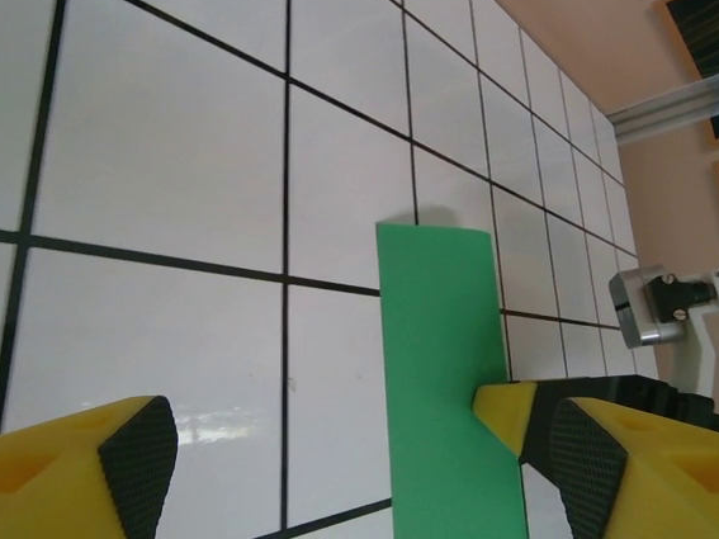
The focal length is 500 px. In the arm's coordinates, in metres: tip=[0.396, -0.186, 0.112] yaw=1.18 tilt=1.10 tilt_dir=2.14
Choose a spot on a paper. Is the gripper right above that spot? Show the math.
Paper: pixel (441, 349)
Going straight down, the gripper lands at: (123, 419)
Error right in the picture ~ 0.174 m
Error up in the picture ~ 0.039 m
Picture right, in the arm's axes = (cos(yaw), sin(yaw)) = (cos(1.18), sin(1.18)) = (0.381, 0.925)
Picture up, in the arm's axes = (-sin(yaw), cos(yaw)) = (-0.925, 0.381)
Move = error right * picture right + error up * picture up = 0.174 * (0.381, 0.925) + 0.039 * (-0.925, 0.381) = (0.030, 0.176) m
Target = tip + move = (0.396, -0.186) + (0.030, 0.176) = (0.426, -0.010) m
Distance to move = sqrt(0.030**2 + 0.176**2) = 0.179 m
Lined up (within 0.02 m)? 0.179 >= 0.02, so no
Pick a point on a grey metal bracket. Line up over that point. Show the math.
Grey metal bracket: pixel (635, 306)
Going straight down, the gripper lands at: (123, 419)
Error right in the picture ~ 0.219 m
Error up in the picture ~ 0.058 m
Picture right, in the arm's axes = (cos(yaw), sin(yaw)) = (cos(1.18), sin(1.18)) = (0.381, 0.925)
Picture up, in the arm's axes = (-sin(yaw), cos(yaw)) = (-0.925, 0.381)
Move = error right * picture right + error up * picture up = 0.219 * (0.381, 0.925) + 0.058 * (-0.925, 0.381) = (0.030, 0.225) m
Target = tip + move = (0.396, -0.186) + (0.030, 0.225) = (0.426, 0.039) m
Distance to move = sqrt(0.030**2 + 0.225**2) = 0.227 m
Lined up to begin with (within 0.02 m)? 0.227 >= 0.02, so no
